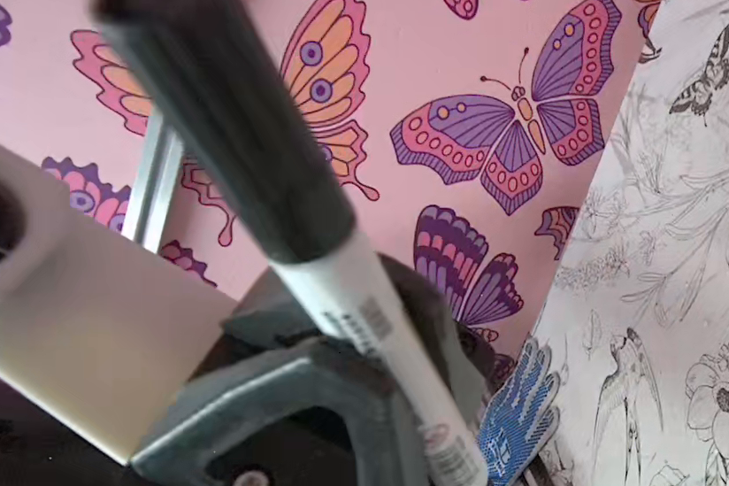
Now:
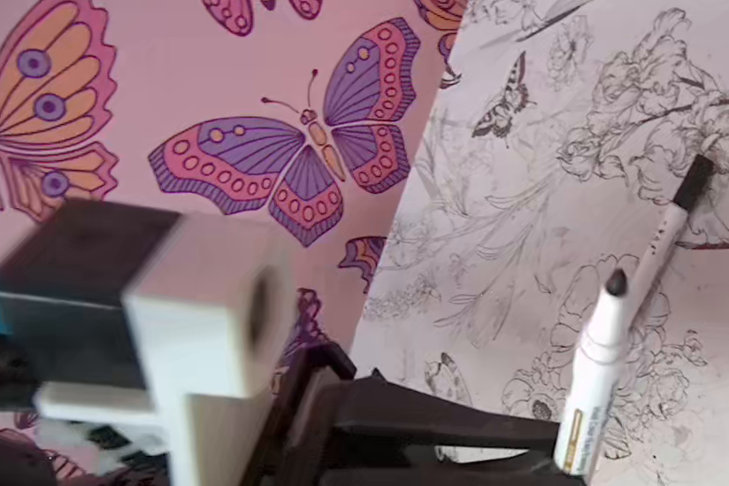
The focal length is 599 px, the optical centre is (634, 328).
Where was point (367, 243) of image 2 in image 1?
[561, 213]
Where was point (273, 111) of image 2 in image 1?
[489, 88]
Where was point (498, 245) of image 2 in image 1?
[690, 226]
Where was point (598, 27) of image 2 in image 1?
out of view
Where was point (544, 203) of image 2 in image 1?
out of view
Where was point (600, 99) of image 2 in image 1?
out of view
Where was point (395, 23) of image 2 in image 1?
out of view
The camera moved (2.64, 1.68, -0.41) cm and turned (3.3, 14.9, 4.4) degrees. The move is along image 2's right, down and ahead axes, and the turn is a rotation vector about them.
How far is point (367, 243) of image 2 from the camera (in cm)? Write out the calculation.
Match in image 1: (561, 213)
Lens distortion: small, but non-square pixels can throw off triangulation
Depth by eye ≈ 72.8 cm
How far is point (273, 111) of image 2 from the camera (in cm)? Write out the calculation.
Match in image 1: (489, 88)
Lens distortion: small, but non-square pixels can throw off triangulation
Depth by eye ≈ 62.0 cm
